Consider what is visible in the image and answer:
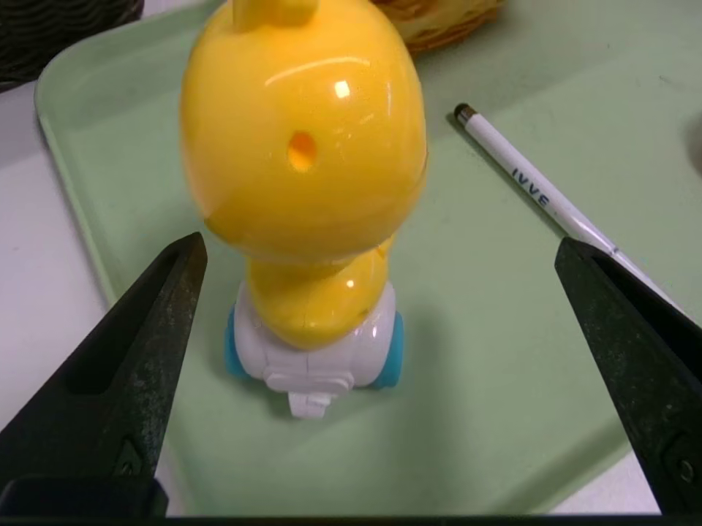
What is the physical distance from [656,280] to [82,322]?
0.220 metres

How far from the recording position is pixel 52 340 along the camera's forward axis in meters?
0.171

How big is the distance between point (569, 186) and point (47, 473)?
20.5 cm

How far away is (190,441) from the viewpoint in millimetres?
154

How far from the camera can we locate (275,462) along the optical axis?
0.151 meters

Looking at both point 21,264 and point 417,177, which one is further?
point 21,264

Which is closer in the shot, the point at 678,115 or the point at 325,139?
the point at 325,139

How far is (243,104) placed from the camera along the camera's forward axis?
7.0cm

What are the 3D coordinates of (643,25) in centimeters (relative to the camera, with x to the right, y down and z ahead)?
(15.7, -12.8, 25.4)

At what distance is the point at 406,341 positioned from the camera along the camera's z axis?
0.171 meters

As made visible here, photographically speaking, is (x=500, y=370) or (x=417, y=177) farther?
(x=500, y=370)

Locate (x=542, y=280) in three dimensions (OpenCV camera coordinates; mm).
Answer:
(74, 7, 182)

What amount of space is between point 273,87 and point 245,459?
0.407 feet

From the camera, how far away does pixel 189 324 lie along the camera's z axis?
109mm

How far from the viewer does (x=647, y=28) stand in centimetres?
25.3

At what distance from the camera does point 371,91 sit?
2.83 inches

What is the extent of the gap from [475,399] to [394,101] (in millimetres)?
118

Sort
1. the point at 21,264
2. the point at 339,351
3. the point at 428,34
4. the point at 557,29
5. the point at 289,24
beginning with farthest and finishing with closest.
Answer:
1. the point at 557,29
2. the point at 428,34
3. the point at 21,264
4. the point at 339,351
5. the point at 289,24

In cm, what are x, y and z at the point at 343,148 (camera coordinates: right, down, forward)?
(-0.1, -1.7, 7.2)

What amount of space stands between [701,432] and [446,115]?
0.178 m

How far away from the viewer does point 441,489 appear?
14.8 cm

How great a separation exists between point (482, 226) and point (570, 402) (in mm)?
74

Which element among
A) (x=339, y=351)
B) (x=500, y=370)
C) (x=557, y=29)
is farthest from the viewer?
(x=557, y=29)
